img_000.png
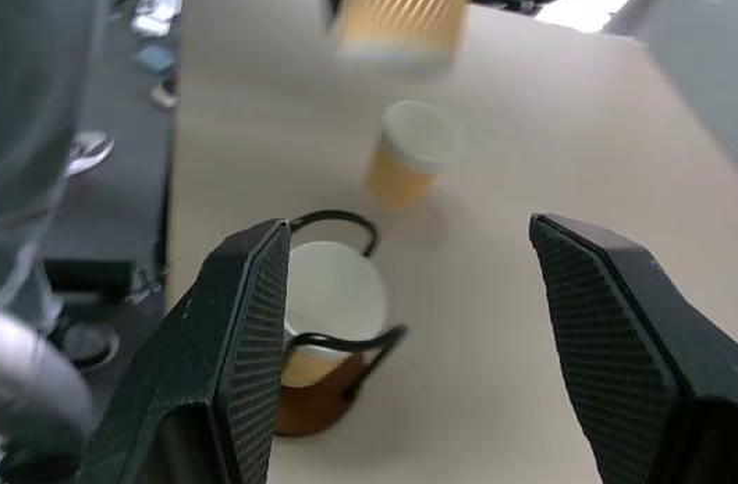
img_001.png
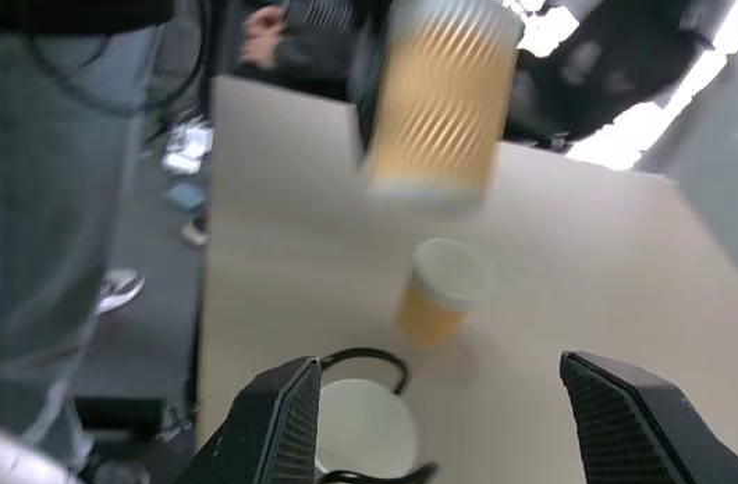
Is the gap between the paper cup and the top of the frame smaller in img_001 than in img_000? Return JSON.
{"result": "no"}
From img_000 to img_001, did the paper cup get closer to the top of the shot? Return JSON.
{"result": "no"}
